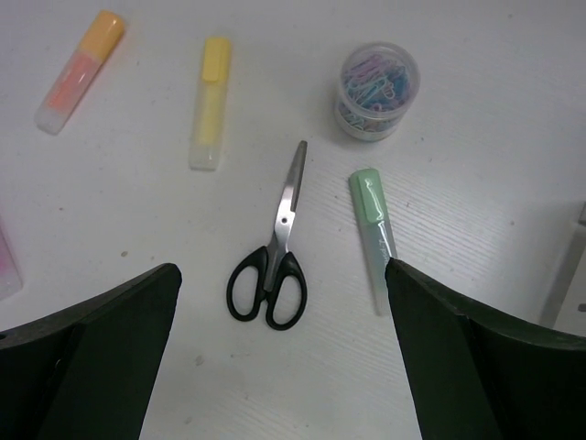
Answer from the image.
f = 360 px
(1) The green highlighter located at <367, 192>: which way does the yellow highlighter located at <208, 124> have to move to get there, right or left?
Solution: Right
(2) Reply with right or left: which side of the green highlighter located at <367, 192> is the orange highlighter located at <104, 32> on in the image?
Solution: Left
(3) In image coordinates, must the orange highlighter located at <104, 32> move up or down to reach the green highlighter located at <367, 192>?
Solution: Down
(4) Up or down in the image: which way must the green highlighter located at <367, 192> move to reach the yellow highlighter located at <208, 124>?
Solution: Up
